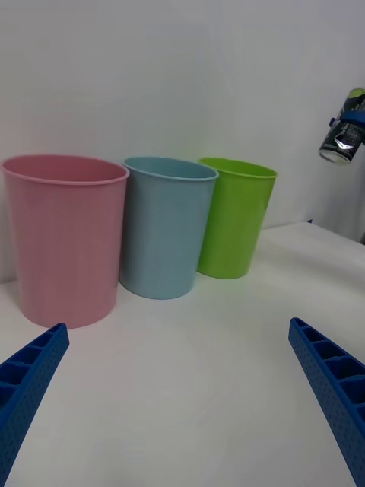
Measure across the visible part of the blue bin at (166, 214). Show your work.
Physical size: about 26.7 cm
Opposite edges: (152, 297), (172, 159)
Size in the image = sqrt((172 - 152)^2 + (297 - 159)^2) = 139 px
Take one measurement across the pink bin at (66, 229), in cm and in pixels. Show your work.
Physical size: about 14.3 cm
Opposite edges: (13, 241), (120, 241)
Size in the image = 120 - 13 = 107 px
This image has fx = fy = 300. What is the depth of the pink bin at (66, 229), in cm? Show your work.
Depth = focal length * physical size / size in the image = 300 * 14.3 / 107 = 40.1 cm
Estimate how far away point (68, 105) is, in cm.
47.4
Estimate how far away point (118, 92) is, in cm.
51.0
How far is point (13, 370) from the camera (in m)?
0.121
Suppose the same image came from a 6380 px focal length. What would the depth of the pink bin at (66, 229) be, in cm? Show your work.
Depth = focal length * physical size / size in the image = 6380 * 14.3 / 107 = 852.7 cm
